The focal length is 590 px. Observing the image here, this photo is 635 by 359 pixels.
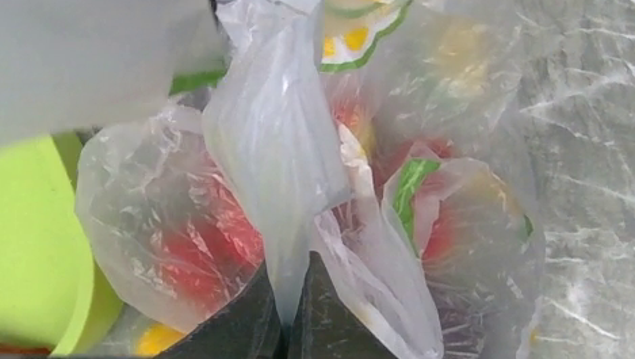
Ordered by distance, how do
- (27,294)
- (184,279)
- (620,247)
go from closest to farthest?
(184,279), (620,247), (27,294)

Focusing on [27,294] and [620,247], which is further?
[27,294]

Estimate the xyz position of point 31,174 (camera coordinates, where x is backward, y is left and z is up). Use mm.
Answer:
(-396, 193, 4)

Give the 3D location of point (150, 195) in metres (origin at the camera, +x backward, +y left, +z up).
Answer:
(-0.262, 0.074, -0.007)

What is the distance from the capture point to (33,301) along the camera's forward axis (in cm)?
38.1

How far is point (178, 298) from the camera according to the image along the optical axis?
0.268 m

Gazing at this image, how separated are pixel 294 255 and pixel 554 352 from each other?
237mm

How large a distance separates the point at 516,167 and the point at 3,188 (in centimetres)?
33.4

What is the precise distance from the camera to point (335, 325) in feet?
0.306

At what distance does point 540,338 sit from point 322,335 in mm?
253

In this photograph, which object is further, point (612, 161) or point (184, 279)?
point (612, 161)

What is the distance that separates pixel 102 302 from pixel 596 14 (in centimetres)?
30.9

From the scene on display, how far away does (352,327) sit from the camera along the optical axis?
0.305 feet

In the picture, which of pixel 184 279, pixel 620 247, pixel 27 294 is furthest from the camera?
pixel 27 294

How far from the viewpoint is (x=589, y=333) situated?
30.0cm

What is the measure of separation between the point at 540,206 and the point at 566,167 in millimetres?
25

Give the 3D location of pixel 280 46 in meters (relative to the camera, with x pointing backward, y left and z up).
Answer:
(-0.102, 0.006, 0.023)

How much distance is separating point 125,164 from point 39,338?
0.614ft

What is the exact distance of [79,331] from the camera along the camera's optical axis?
284mm

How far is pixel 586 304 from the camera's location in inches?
11.91

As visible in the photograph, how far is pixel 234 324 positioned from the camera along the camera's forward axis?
0.305ft

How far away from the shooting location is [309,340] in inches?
3.38

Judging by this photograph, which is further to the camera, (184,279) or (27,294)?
(27,294)
